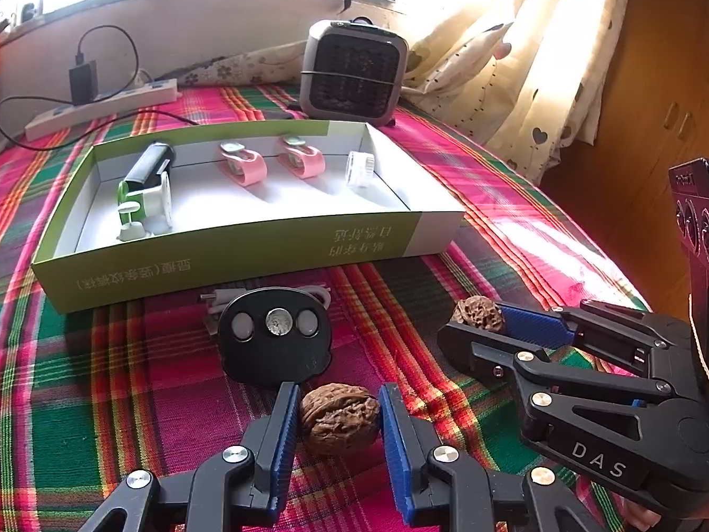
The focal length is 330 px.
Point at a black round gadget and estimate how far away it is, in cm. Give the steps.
Position in the image: (275, 335)
Edges: (218, 337), (331, 337)
Apparent size = 331 − 218 = 113 px
Actual size ≈ 4.5 cm
Depth = focal length × actual size ÷ apparent size = 330 × 4.5 ÷ 113 = 13.1 cm
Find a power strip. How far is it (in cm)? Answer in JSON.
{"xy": [155, 92], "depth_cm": 33.2}
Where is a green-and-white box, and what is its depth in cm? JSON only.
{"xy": [284, 223], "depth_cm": 14.3}
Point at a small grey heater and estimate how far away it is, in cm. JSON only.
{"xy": [355, 64], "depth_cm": 29.1}
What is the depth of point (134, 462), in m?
0.096
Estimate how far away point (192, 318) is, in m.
0.142
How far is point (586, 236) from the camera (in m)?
0.315
